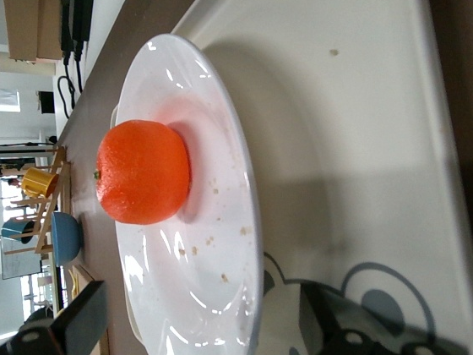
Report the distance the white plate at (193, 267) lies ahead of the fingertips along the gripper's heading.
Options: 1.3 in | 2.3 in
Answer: 2.3 in
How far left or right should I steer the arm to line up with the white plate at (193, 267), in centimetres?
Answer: Left: 1.2 cm.
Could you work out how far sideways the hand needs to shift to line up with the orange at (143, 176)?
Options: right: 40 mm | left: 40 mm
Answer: left: 40 mm
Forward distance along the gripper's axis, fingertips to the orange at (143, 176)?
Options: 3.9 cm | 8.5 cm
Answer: 3.9 cm
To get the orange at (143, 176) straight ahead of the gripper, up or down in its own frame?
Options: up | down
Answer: up
